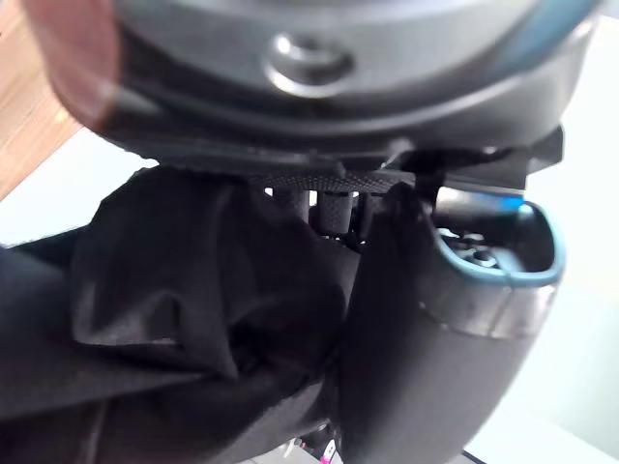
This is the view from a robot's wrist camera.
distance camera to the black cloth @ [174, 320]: 6.8 centimeters
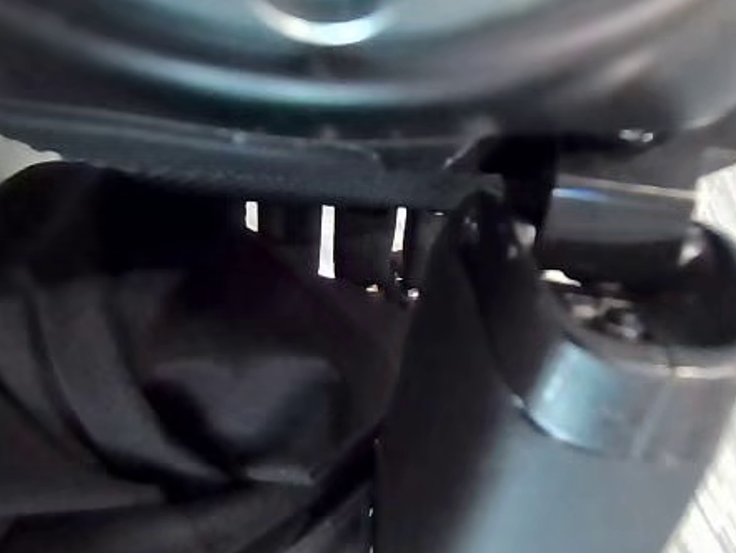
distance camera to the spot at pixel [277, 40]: 4.8 centimeters
